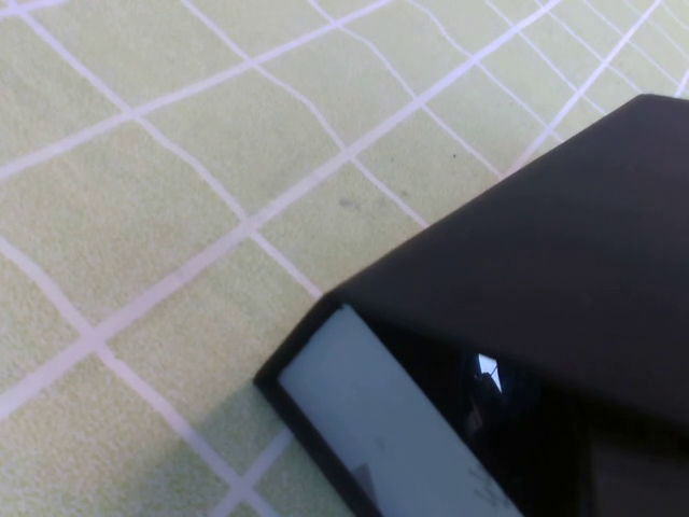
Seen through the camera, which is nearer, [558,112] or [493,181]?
[493,181]

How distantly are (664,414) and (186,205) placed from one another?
0.353 feet

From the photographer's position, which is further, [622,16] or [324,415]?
[622,16]

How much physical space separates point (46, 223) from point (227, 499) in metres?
0.065

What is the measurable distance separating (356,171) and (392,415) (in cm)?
9.2

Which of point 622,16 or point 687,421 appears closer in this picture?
point 687,421

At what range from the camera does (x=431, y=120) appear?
21.9 centimetres

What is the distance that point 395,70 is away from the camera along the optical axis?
0.737 feet

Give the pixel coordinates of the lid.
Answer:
(559, 248)

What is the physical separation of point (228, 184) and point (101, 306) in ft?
0.154

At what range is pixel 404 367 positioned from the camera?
0.107m

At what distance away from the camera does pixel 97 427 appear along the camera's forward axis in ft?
0.381

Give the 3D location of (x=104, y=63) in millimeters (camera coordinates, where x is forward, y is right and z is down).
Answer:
(165, -59, -51)

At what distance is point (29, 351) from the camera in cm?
11.7

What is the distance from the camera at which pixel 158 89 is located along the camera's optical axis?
168 millimetres

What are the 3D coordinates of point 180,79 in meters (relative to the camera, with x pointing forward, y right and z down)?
(0.174, -0.043, -0.050)

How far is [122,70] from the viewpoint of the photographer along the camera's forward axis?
0.166 m

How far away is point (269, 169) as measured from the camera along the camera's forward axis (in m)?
0.170
